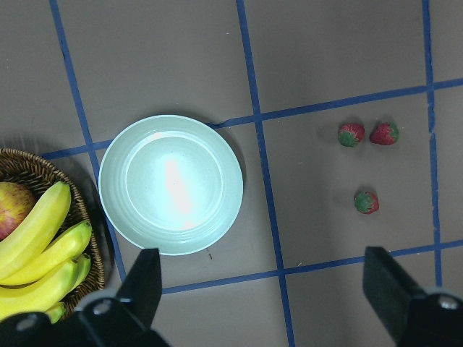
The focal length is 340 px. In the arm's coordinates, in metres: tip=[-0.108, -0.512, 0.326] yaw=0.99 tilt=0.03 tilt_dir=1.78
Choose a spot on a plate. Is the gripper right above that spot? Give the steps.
Plate: pixel (171, 184)
Where the gripper would land: (245, 158)
Error right in the image ≈ -0.104 m
Error up in the image ≈ -0.035 m
Image right, in the arm's axes = (cos(yaw), sin(yaw)) = (cos(0.99), sin(0.99)) = (0.549, 0.836)
Image up, in the arm's axes = (-sin(yaw), cos(yaw)) = (-0.836, 0.549)
Move = error right * image right + error up * image up = -0.104 * (0.549, 0.836) + (-0.035) * (-0.836, 0.549) = (-0.028, -0.106) m
New position = tip + move = (-0.108, -0.512) + (-0.028, -0.106) = (-0.136, -0.618) m
Length of the move = sqrt((-0.028)^2 + (-0.106)^2) = 0.110 m
Lined up (within 0.02 m)? 0.110 >= 0.02, so no
